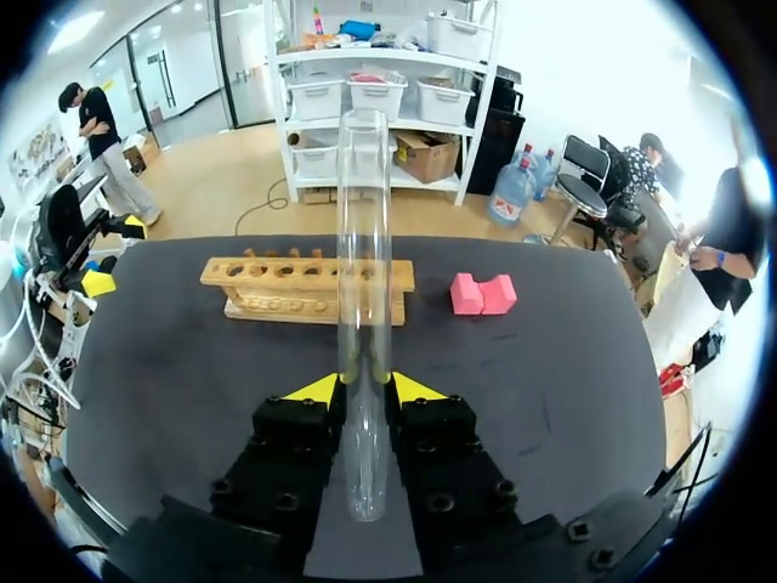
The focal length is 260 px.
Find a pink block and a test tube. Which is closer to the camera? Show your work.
Pink block: at (465, 292), depth ≈ 30.9 cm
Test tube: at (362, 154), depth ≈ 9.5 cm
Comparison: 9.5 < 30.9
Answer: test tube
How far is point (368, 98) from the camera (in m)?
1.05
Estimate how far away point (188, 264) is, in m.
0.36
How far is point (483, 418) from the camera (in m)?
0.25
